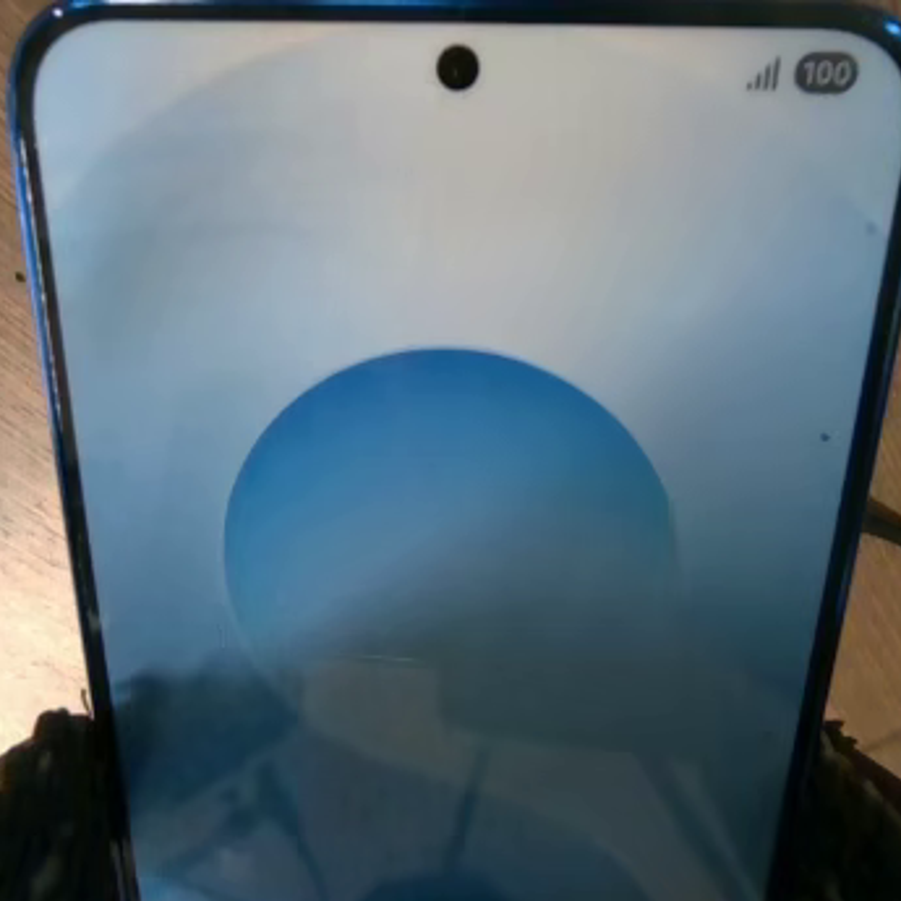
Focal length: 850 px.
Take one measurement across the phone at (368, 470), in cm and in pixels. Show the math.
True span ≈ 7.5 cm
Endpoints: (61, 470), (868, 470)
Span in pixels = 868 - 61 = 807 px
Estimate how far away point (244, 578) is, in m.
0.082
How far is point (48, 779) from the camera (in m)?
0.079
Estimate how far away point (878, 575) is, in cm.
25.3
